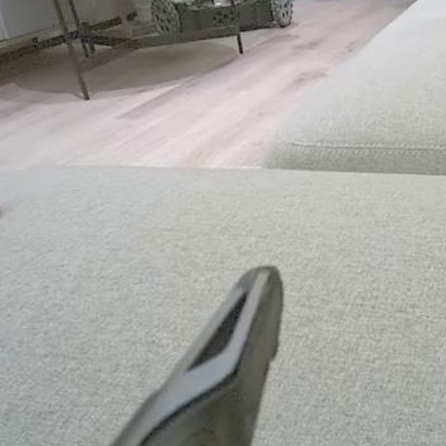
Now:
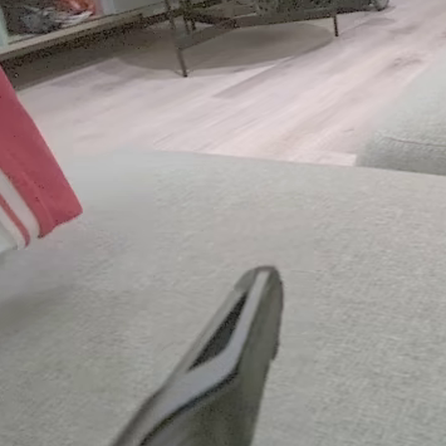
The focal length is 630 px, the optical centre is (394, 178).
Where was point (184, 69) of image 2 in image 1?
[85, 92]
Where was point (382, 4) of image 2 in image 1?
[285, 21]
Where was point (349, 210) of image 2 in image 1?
[255, 203]
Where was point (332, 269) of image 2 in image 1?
[240, 250]
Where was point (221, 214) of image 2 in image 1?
[138, 214]
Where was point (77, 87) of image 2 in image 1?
out of view
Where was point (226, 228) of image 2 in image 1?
[144, 225]
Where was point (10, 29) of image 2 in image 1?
out of view
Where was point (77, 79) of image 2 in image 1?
out of view
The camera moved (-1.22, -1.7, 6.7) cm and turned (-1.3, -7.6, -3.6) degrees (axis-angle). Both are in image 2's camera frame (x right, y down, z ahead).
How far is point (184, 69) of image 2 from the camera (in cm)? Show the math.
In image 1: (85, 92)
Lens distortion: small
Corrected for the turn = (85, 92) rotated by (1.3, 7.6, 3.6) degrees = (188, 67)
Parallax in x = 188 - 184 = 4 px, too small to triangulate
Depth by eye ≈ 212.8 cm
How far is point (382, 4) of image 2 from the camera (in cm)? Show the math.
In image 1: (285, 21)
Lens distortion: small
Corrected for the turn = (285, 21) rotated by (1.3, 7.6, 3.6) degrees = (380, 4)
Parallax in x = 380 - 382 = -2 px, too small to triangulate
Depth by eye ≈ 292.2 cm
